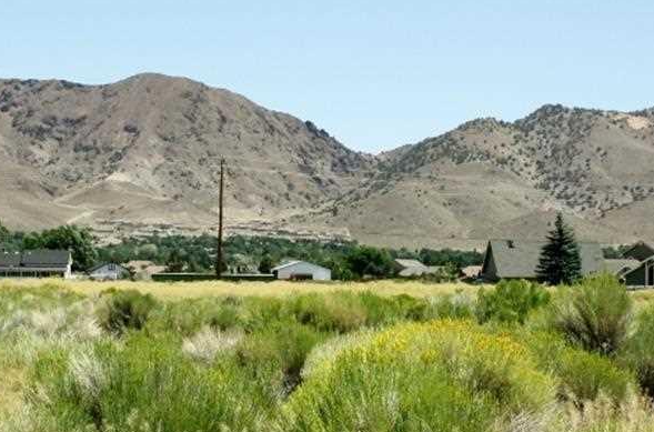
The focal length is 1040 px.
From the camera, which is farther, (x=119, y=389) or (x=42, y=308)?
(x=42, y=308)

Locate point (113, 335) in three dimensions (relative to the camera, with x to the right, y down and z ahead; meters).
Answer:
(-4.93, 2.78, 23.91)

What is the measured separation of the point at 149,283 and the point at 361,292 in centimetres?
3873

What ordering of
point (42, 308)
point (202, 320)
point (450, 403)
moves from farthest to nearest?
1. point (42, 308)
2. point (202, 320)
3. point (450, 403)

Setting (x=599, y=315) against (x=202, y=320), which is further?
(x=202, y=320)

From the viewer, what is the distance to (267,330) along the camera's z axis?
16910 millimetres

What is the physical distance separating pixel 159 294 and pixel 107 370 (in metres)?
35.0

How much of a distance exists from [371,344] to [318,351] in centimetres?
387

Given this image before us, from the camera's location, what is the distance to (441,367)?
30.5ft

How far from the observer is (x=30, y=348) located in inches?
756

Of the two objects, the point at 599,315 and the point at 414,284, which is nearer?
the point at 599,315

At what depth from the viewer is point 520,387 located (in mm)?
9562

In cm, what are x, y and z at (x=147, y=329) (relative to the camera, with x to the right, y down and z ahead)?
(-342, 216, 1969)

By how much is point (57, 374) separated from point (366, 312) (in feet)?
49.7

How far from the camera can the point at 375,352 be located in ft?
33.2

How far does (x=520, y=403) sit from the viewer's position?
9341 mm

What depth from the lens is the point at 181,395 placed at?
9.33 metres

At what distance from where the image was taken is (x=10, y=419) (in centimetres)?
977

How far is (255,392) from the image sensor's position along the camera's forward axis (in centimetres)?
1043

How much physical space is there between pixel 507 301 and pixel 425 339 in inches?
495

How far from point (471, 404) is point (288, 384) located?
6.77 meters

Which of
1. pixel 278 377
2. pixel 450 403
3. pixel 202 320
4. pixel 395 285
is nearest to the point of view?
pixel 450 403

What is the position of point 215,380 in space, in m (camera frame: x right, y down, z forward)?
(-1.05, 1.55, 9.81)
